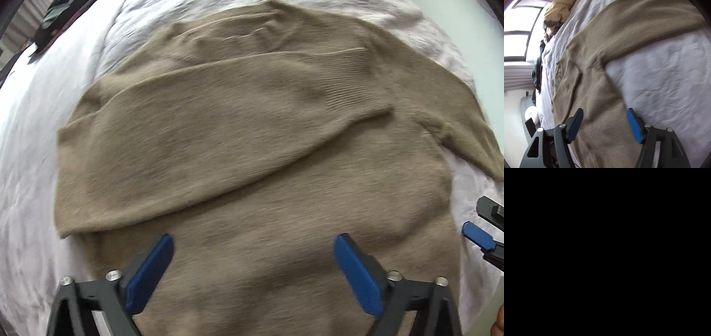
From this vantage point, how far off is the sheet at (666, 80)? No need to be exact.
0.09 m.
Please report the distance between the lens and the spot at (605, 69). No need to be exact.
0.16 m.
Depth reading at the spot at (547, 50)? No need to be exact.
0.48 m.
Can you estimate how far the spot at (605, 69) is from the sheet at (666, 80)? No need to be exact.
0.11 m.
